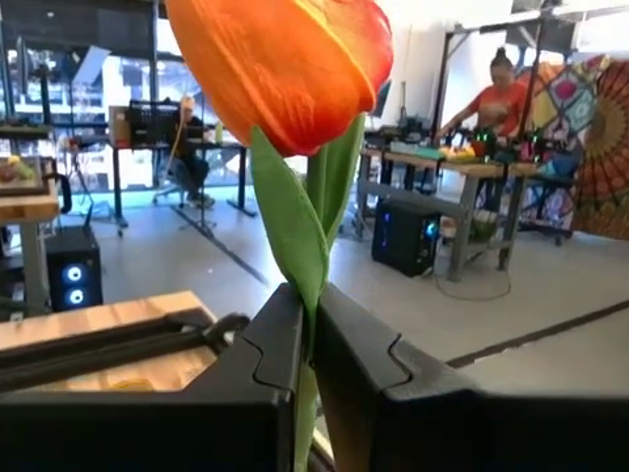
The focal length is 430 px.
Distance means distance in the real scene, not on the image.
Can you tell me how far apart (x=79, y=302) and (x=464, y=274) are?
272.4 centimetres

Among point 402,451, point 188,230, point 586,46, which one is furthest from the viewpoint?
point 586,46

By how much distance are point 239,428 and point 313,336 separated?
0.214 feet

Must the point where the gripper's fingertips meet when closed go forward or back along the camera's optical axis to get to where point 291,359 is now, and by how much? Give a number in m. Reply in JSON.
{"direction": "back", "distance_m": 0.042}

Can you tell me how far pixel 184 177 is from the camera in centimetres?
432.8

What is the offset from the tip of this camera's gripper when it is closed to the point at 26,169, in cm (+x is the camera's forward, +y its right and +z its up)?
(154.5, -119.6, 29.3)

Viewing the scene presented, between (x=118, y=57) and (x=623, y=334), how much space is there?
4776mm

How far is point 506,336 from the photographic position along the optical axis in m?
2.527

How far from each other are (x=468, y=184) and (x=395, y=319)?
3.960 feet

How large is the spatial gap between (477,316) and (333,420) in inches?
112.91

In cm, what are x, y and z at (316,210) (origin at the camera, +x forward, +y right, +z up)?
(10.1, 0.0, 0.6)

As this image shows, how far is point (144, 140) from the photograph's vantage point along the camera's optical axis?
12.651 feet

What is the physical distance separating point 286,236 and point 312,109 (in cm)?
2.8

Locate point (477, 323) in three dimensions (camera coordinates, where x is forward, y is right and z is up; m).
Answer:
(2.659, 0.967, -0.521)

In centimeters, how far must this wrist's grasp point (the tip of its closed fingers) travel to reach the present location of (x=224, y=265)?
319.5

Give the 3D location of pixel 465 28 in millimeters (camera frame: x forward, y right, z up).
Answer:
(4735, 1621, 2245)

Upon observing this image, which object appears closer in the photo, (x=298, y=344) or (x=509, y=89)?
(x=298, y=344)

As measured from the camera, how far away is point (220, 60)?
0.283ft

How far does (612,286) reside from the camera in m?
3.431

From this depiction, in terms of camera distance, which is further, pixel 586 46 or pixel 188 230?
pixel 586 46

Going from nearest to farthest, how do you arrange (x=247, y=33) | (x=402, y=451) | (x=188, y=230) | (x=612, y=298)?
(x=402, y=451)
(x=247, y=33)
(x=612, y=298)
(x=188, y=230)

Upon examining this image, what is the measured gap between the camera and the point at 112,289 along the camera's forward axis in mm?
2680

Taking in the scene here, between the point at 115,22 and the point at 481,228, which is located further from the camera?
the point at 115,22

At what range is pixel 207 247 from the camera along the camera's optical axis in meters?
3.583

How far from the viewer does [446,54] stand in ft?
15.824

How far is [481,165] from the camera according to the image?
10.407 feet

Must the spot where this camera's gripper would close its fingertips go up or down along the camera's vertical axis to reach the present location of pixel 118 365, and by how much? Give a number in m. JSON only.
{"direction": "down", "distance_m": 0.151}
